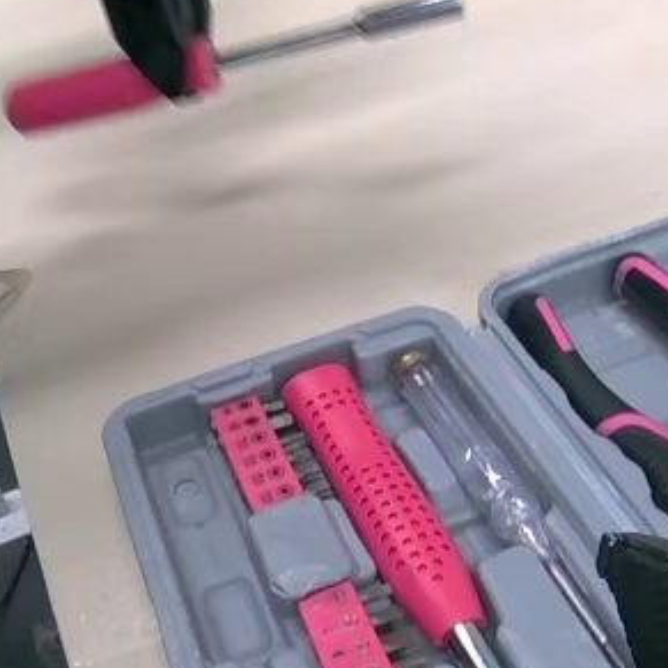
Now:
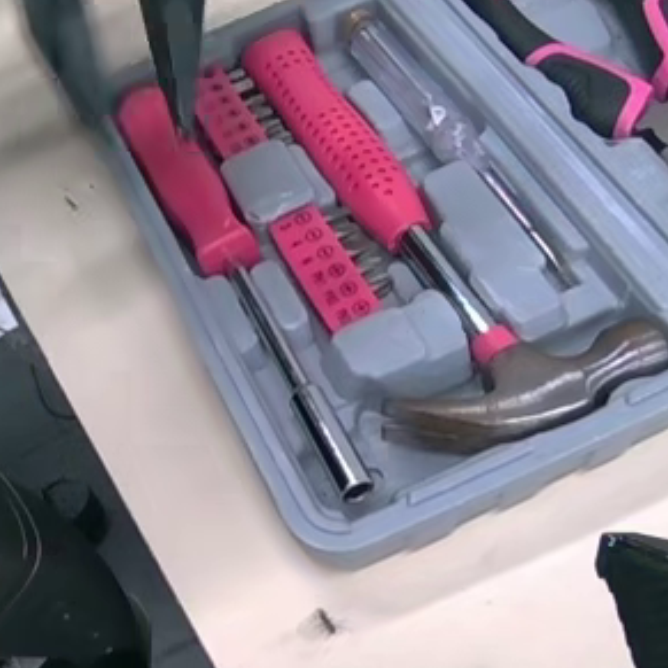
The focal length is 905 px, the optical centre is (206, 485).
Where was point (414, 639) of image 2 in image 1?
out of view
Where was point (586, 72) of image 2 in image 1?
out of view
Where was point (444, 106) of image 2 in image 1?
[504, 475]
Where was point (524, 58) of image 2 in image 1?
[595, 426]
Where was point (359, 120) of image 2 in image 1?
[407, 480]
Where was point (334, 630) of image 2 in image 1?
out of view
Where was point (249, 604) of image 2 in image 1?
out of view
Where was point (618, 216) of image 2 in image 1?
out of view
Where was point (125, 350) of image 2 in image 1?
out of view
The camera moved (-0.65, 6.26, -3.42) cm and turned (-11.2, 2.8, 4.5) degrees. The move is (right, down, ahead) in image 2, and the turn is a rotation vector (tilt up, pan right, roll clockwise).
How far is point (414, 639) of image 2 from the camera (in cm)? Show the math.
Match in image 1: out of view, so can't triangulate
Depth ≈ 23.5 cm
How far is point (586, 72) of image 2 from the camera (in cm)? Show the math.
Match in image 1: out of view, so can't triangulate
Depth ≈ 28.0 cm
